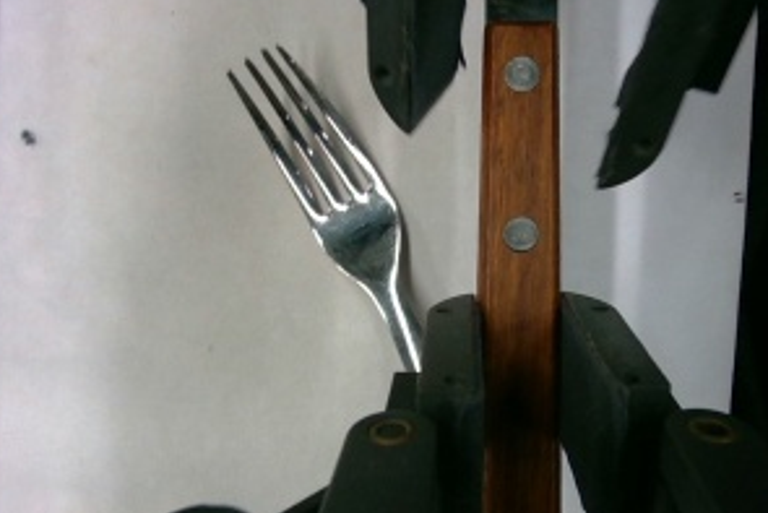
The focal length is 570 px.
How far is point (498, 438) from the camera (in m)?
0.09
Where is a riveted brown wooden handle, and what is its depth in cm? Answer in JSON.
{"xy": [519, 201], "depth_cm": 8.4}
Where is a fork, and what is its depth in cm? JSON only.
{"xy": [339, 188], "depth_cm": 15.7}
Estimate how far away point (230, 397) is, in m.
0.16
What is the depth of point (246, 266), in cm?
16.0
